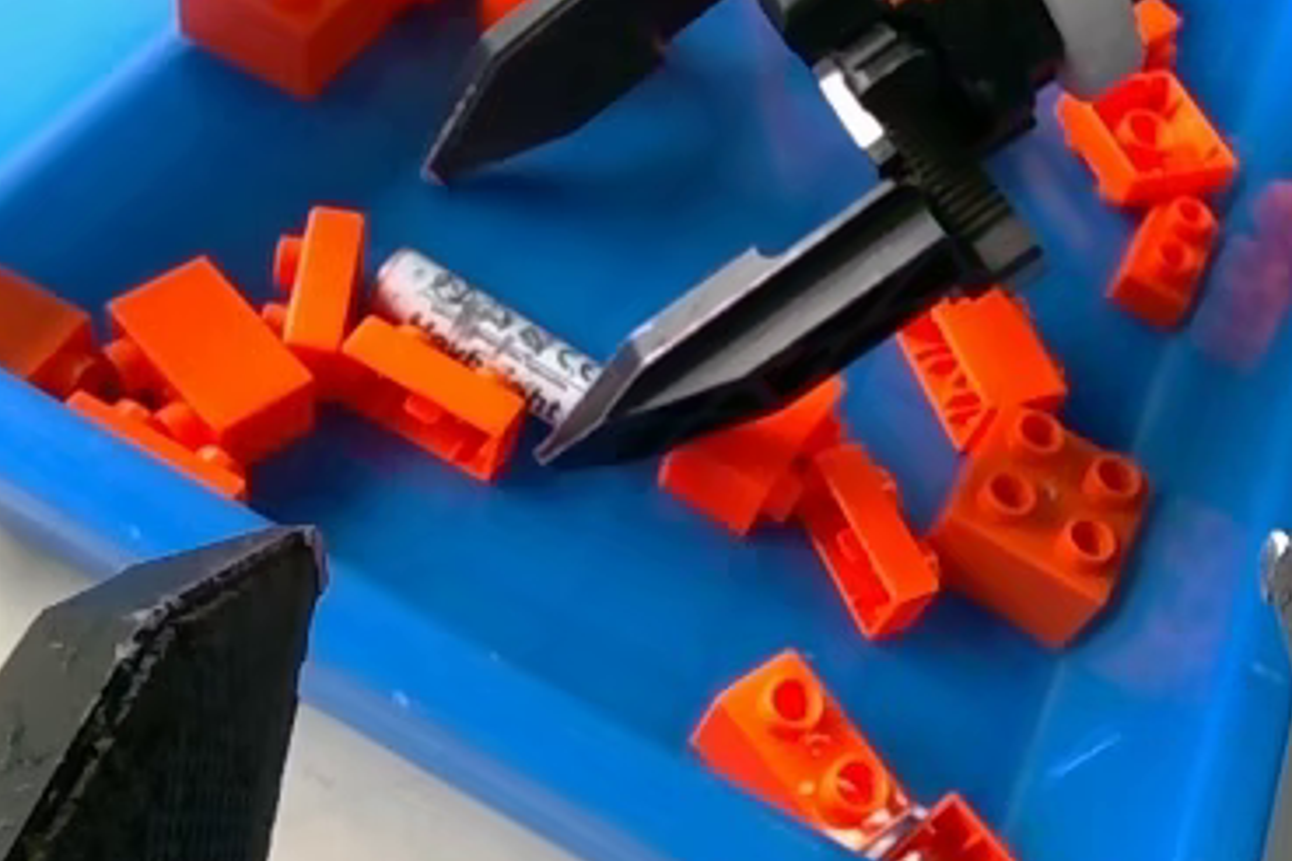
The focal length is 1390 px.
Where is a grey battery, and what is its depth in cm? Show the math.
Location: (418, 292)
Opposite edges: (380, 266), (579, 397)
Size in the image = sqrt((579 - 380)^2 + (397 - 266)^2) = 238 px
Real size ≈ 4.0 cm
Depth = focal length * real size / size in the image = 1390 * 4.0 / 238 = 23.4 cm
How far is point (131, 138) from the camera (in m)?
0.244
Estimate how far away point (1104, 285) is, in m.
0.285
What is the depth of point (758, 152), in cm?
28.0
